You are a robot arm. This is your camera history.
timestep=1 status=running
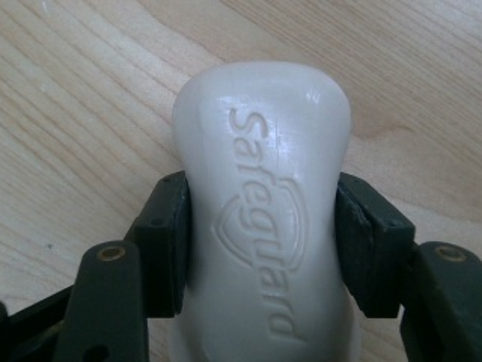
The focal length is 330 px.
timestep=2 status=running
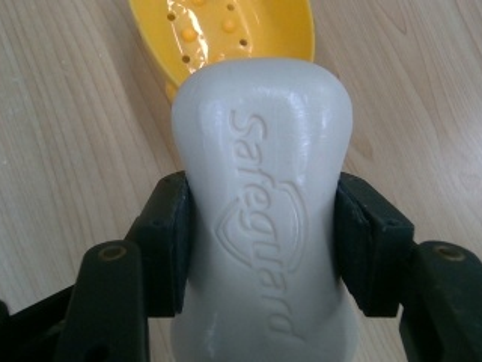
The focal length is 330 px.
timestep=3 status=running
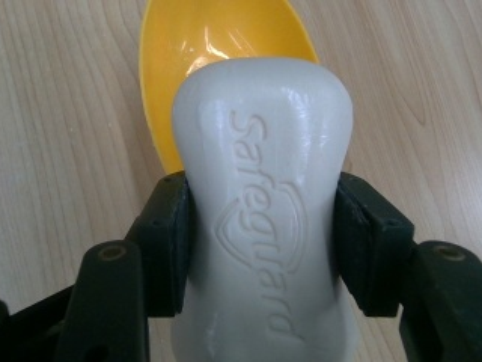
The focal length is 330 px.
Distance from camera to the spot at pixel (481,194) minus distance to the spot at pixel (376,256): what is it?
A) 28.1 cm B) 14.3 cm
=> B) 14.3 cm
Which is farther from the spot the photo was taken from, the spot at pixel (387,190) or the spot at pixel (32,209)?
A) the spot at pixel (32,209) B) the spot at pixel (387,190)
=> B) the spot at pixel (387,190)
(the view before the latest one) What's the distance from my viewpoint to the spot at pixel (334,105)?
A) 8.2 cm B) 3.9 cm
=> A) 8.2 cm
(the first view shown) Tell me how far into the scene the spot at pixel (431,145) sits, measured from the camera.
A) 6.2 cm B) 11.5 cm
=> B) 11.5 cm
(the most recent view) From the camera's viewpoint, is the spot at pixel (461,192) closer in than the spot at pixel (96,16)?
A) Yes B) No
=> B) No
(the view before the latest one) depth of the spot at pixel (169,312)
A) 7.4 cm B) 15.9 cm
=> A) 7.4 cm
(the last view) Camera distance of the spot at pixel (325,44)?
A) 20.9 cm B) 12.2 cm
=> A) 20.9 cm
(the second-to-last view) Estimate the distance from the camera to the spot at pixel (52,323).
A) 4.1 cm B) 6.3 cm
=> B) 6.3 cm
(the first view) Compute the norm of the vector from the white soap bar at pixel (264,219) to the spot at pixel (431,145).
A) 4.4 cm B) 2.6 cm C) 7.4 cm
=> C) 7.4 cm
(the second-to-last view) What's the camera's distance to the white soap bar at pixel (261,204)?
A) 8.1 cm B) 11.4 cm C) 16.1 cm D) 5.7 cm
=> A) 8.1 cm
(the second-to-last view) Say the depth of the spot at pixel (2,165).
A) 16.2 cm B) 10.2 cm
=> A) 16.2 cm
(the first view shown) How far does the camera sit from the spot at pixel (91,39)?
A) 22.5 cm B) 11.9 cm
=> B) 11.9 cm
